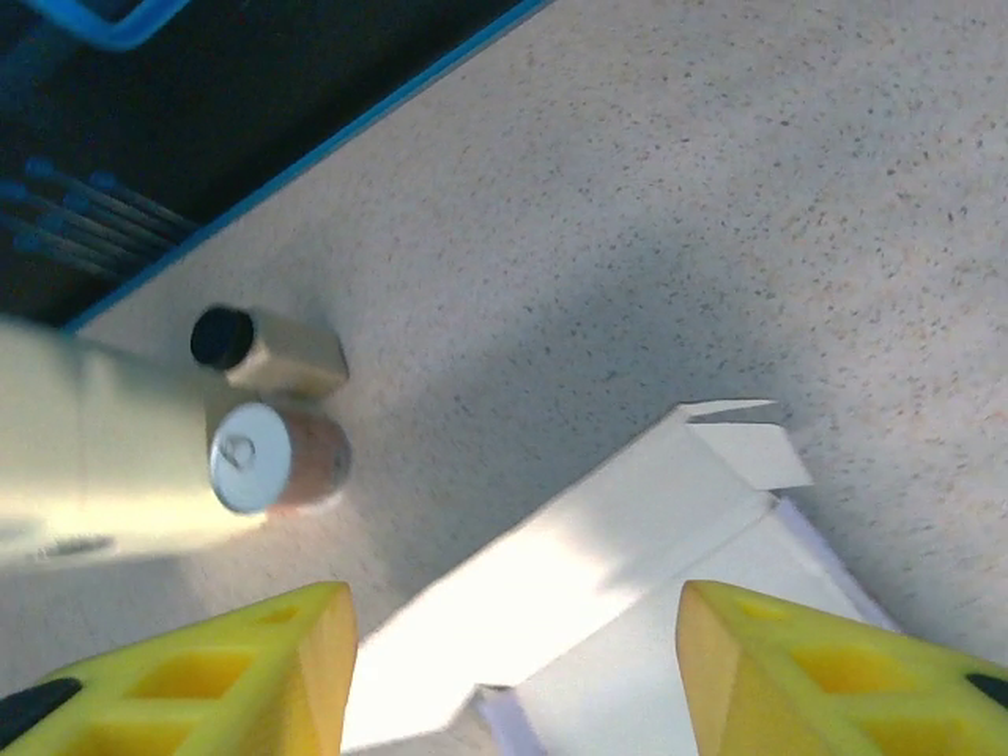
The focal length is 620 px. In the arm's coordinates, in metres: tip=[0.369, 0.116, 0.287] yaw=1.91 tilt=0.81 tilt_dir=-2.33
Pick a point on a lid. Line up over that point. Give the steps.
Lid: at (249, 448)
Spot straight below the gripper: (731, 556)
Error right in the image ≈ -0.298 m
Error up in the image ≈ 0.071 m
Image right, in the arm's axes = (cos(yaw), sin(yaw)) = (cos(1.91), sin(1.91)) = (-0.333, 0.943)
Image up, in the arm's axes = (-sin(yaw), cos(yaw)) = (-0.943, -0.333)
Move = error right × image right + error up × image up = -0.298 × (-0.333, 0.943) + 0.071 × (-0.943, -0.333) = (0.032, -0.305) m
Goal = tip + move = (0.369, 0.116) + (0.032, -0.305) = (0.401, -0.189) m
Length of the move = √(0.032² + (-0.305)²) = 0.307 m
Lined up before the move (within 0.02 m)? 0.307 ≥ 0.02, so no
